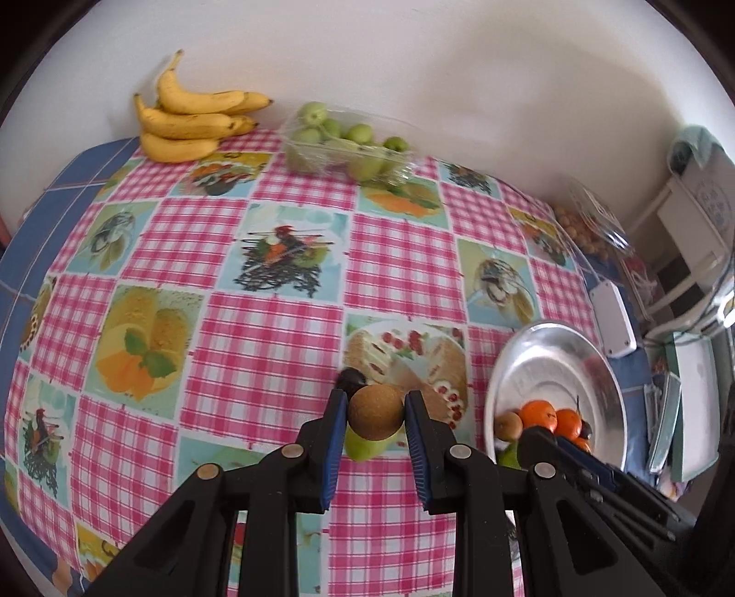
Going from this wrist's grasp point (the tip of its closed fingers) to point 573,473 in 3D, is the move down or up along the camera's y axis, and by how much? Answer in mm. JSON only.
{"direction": "down", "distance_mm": 40}

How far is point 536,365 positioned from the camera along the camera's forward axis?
0.885ft

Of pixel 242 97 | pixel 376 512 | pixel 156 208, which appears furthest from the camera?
pixel 242 97

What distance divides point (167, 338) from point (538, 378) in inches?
14.47

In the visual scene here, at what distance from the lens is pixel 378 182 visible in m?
0.329

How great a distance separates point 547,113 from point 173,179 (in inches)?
23.74

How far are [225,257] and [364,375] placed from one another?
17.8 centimetres

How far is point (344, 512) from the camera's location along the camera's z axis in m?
0.175

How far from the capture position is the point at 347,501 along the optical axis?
0.590ft

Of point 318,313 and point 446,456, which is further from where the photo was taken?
point 318,313

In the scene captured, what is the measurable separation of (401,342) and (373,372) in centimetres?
3.8

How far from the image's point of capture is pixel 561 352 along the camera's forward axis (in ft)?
0.915

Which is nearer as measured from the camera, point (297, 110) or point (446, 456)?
point (446, 456)

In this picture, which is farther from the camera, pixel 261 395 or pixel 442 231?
pixel 442 231

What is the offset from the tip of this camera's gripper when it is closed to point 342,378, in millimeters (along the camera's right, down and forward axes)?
(-22, 5, 70)

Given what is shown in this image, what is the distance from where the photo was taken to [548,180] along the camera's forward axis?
1.390ft

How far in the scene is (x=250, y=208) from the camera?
27.9 centimetres

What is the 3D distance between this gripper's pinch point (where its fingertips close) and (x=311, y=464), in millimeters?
58

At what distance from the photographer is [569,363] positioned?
28.0 cm

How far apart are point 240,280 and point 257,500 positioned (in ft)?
0.732

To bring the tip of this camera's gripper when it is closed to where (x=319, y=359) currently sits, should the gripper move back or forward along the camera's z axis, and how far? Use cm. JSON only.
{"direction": "forward", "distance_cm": 9.5}

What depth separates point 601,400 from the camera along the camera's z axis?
10.26 inches

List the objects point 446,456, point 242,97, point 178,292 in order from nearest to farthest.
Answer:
point 446,456
point 178,292
point 242,97

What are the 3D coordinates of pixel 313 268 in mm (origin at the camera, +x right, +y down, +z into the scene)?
(-57, -52, 263)

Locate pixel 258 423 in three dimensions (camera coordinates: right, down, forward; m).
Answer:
(-0.086, 0.076, 0.191)

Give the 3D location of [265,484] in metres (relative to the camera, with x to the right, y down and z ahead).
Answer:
(-0.029, 0.043, 0.063)

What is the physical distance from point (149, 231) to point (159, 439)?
23.0 centimetres
